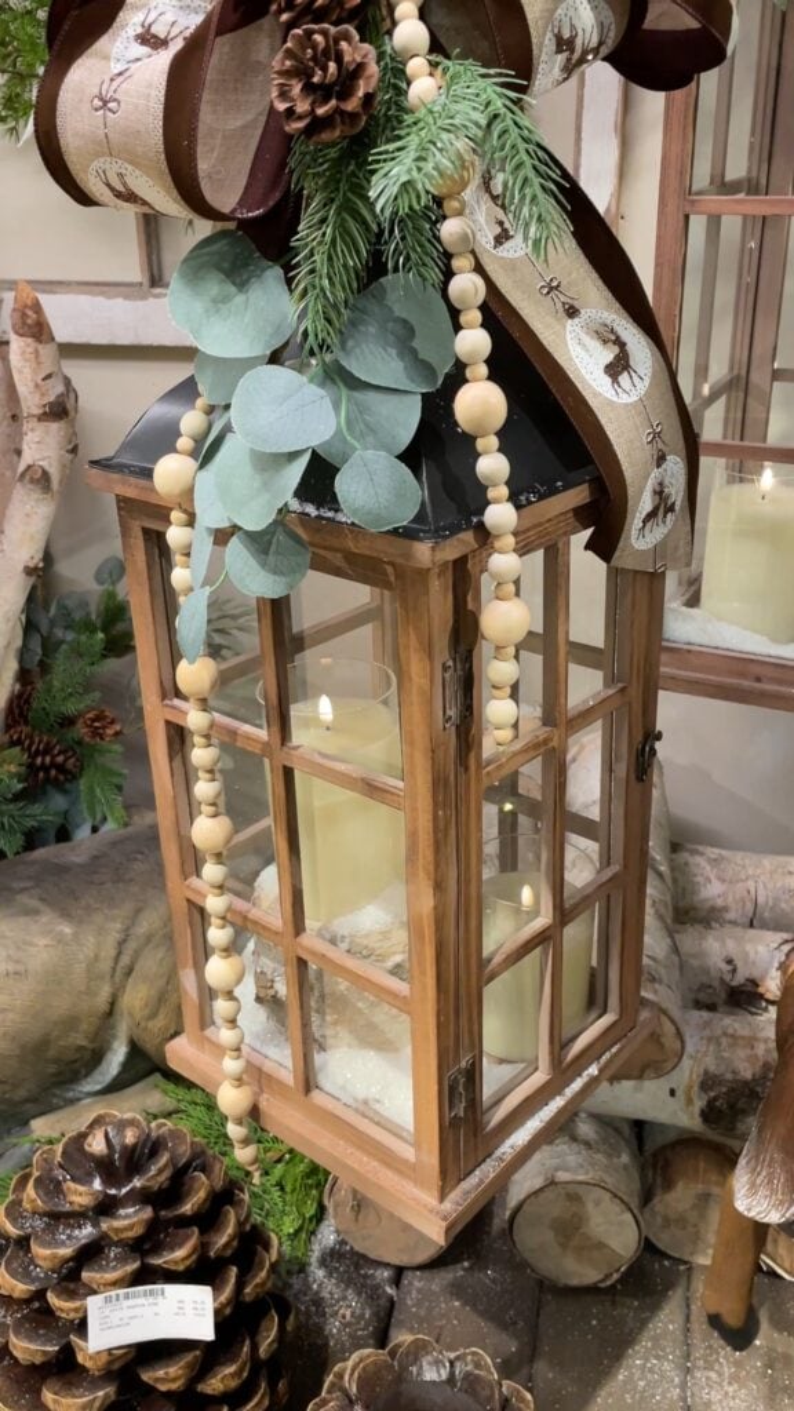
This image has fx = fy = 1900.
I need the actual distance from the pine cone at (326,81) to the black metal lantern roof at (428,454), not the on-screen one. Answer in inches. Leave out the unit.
8.4
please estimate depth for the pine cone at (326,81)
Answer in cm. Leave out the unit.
101.4
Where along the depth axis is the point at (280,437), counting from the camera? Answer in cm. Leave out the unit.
106.5
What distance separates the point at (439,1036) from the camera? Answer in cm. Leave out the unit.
121.3
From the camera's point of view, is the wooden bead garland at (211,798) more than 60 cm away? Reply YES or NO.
YES
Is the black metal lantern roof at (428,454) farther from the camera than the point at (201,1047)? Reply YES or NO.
NO
